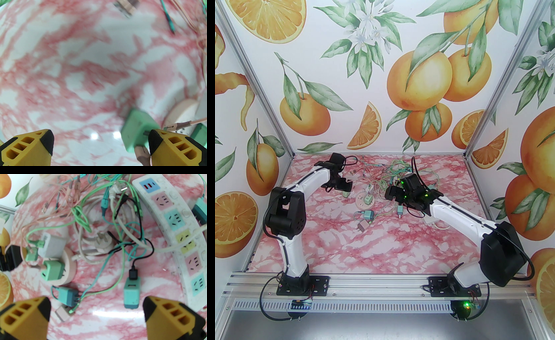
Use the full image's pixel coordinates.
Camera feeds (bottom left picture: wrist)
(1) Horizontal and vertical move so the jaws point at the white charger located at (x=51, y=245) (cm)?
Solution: 9.3 left / 0.5 up
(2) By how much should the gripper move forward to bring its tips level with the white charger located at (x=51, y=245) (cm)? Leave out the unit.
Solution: 13.1
